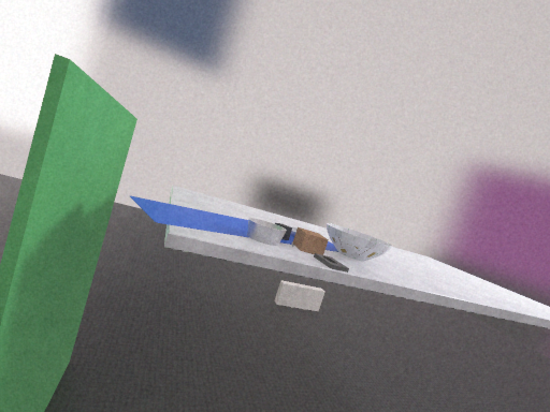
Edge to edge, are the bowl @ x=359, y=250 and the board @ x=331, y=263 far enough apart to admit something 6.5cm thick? yes
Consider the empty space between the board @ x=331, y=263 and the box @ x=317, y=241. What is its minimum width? approximately 1.8cm
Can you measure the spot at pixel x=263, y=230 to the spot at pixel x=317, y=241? approximately 15.1cm
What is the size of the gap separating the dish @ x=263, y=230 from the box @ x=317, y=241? approximately 4.8cm
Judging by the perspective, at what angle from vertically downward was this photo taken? approximately 86 degrees
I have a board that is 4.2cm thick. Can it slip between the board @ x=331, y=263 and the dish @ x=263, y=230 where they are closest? yes
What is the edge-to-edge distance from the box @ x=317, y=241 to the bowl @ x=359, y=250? approximately 5.8cm
